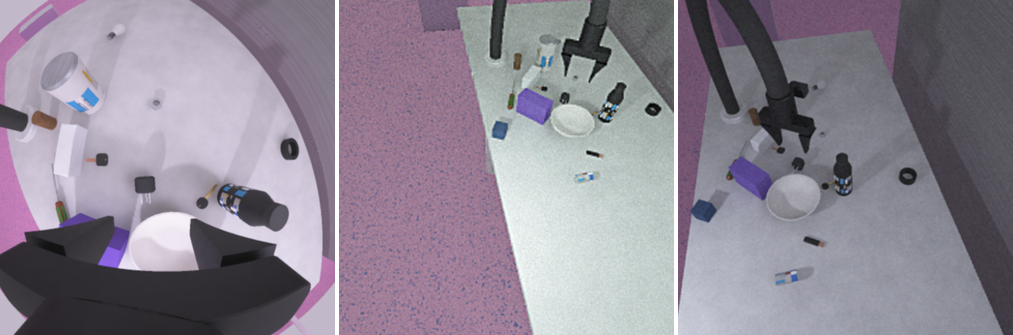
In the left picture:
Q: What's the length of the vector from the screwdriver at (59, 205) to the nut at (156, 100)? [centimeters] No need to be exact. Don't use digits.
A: Twenty-seven centimetres
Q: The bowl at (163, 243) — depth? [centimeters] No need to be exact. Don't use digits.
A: Twenty-five centimetres
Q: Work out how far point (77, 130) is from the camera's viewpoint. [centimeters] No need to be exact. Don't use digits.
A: Twenty-two centimetres
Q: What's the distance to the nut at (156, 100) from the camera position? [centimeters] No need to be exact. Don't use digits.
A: Twenty-five centimetres
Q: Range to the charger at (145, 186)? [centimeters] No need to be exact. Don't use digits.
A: Twenty-two centimetres
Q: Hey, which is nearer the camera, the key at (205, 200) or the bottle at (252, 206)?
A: The bottle
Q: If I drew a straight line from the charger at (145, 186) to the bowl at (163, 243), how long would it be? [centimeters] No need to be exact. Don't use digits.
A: Twelve centimetres
